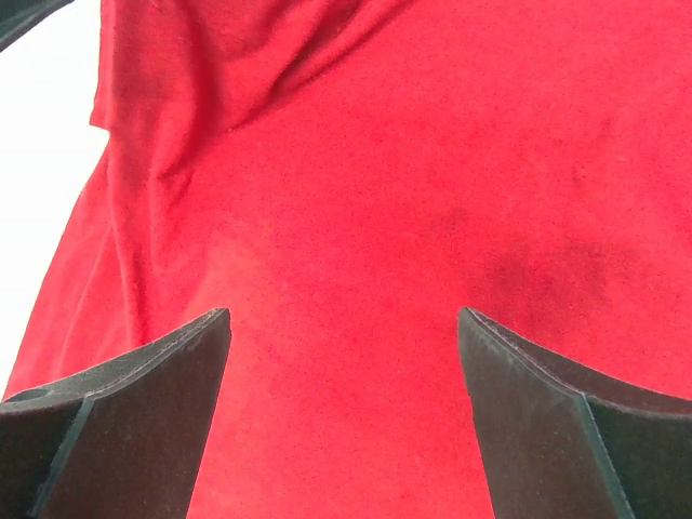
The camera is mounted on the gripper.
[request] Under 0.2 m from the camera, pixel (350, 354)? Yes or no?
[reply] No.
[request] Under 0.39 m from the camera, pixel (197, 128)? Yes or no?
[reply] Yes.
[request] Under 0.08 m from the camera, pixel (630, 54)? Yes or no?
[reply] No.
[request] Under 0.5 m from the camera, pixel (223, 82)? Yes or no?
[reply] Yes.
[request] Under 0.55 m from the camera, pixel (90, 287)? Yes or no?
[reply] Yes.
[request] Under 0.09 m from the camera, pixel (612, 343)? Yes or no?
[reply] No.
